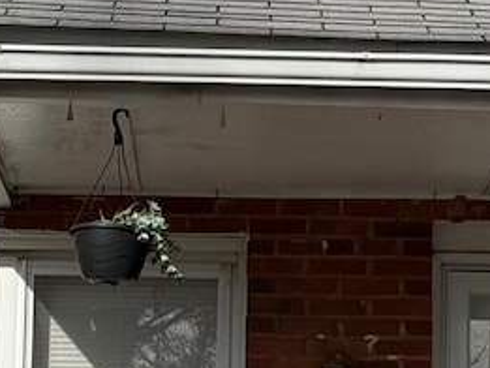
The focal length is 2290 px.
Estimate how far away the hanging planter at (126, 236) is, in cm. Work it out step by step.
Edges: (77, 260), (172, 237)
True size ≈ 33.2 cm
Apparent size = sqrt((172 - 77)^2 + (260 - 237)^2) = 98 px
Depth = focal length * true size / apparent size = 2290 * 33.2 / 98 = 775.8 cm
